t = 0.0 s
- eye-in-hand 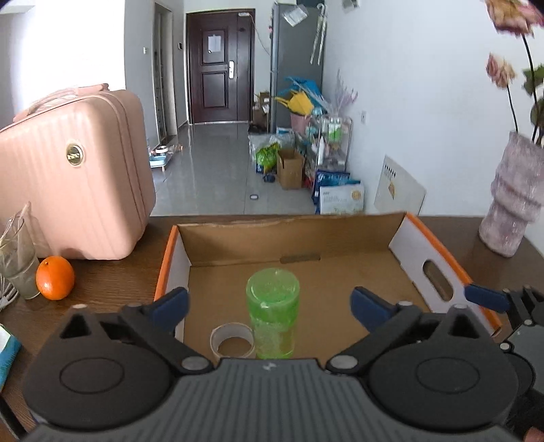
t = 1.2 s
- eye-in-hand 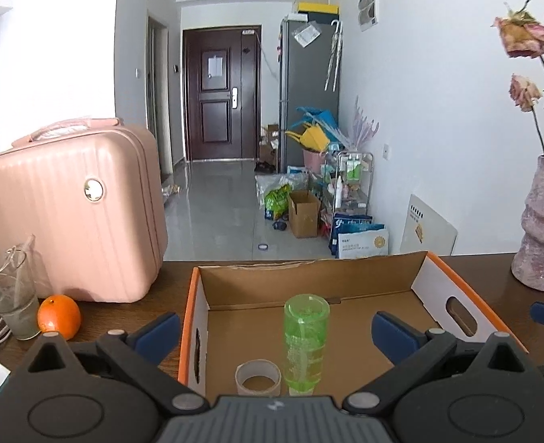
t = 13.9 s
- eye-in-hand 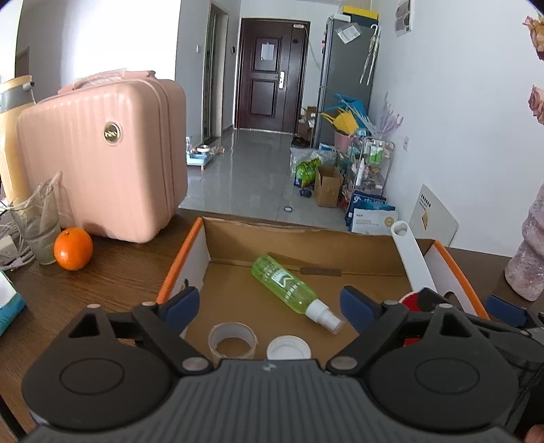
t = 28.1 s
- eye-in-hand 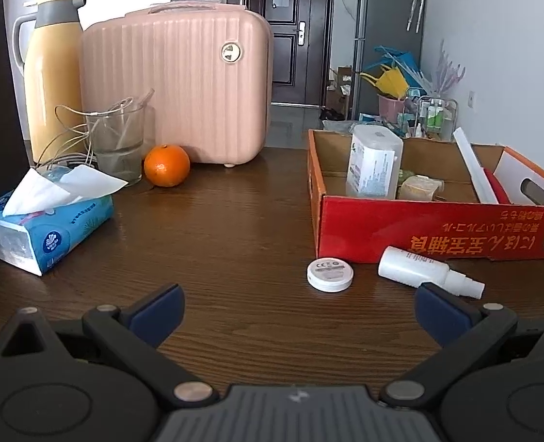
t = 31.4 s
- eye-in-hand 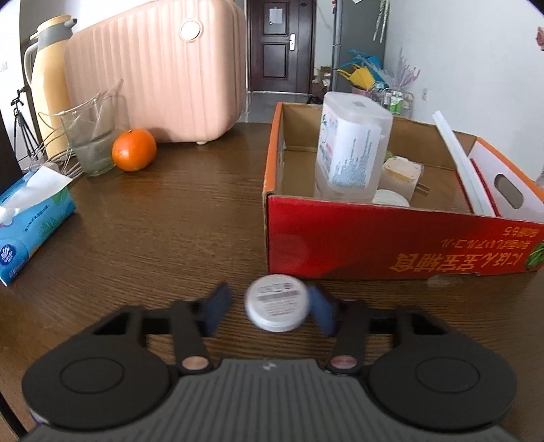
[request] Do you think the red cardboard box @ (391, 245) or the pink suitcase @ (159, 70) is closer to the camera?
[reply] The red cardboard box.
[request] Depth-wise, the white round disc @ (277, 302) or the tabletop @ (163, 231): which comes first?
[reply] The white round disc.
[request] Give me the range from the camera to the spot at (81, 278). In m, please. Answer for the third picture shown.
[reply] 0.281m.
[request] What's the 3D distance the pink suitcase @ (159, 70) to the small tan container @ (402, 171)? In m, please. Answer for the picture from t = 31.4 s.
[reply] 0.336m.
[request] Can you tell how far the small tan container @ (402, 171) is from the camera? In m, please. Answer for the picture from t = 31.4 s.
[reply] 0.245m.
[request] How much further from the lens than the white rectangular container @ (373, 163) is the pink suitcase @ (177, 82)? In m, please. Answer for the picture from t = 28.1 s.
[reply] 0.142m.
